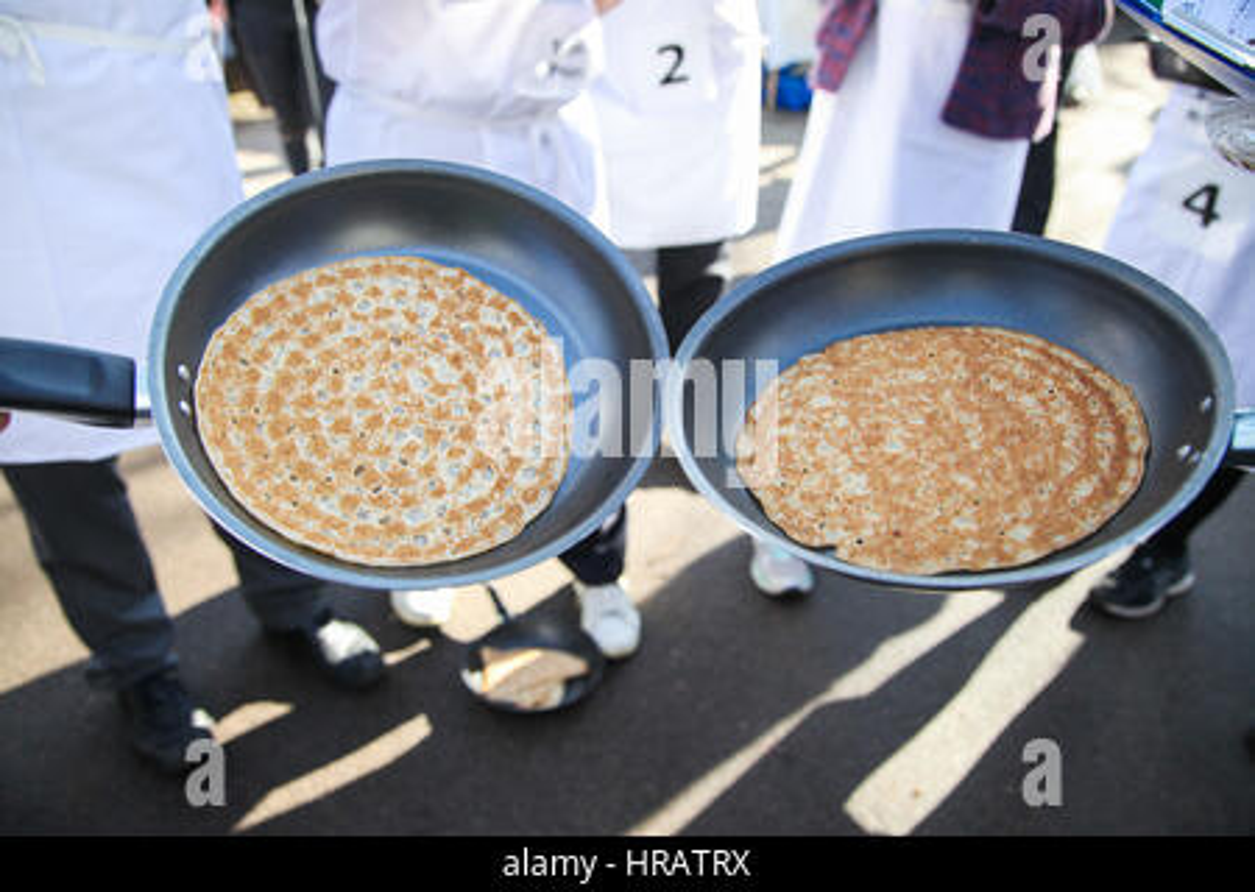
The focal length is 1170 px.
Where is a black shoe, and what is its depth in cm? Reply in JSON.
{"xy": [338, 650], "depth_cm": 202.4}
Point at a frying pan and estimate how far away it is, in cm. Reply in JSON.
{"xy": [536, 642], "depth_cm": 204.3}
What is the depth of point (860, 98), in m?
1.923
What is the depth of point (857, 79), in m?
1.922
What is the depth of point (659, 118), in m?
1.991
